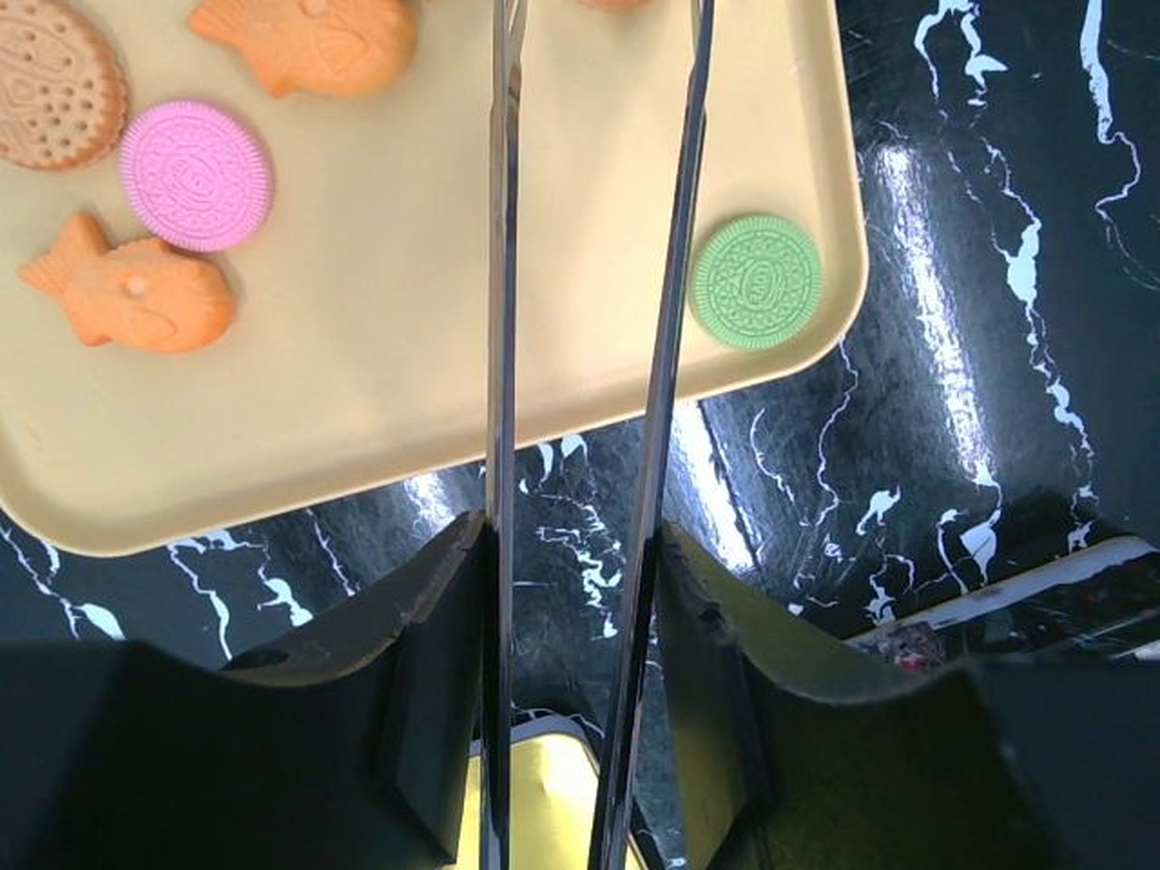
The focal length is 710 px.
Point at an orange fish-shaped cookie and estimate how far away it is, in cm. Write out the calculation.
Position in the image: (138, 294)
Edge pixels: (33, 261), (225, 328)
Span in the image = √((225 − 33)² + (328 − 261)²) = 203 px
Real span ≈ 6.0 cm
Depth = focal length × real span / span in the image = 710 × 6.0 / 203 = 21.0 cm
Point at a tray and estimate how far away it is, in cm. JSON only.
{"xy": [345, 385], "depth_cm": 24.7}
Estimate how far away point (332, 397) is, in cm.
24.8
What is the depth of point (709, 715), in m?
0.092
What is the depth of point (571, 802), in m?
0.312
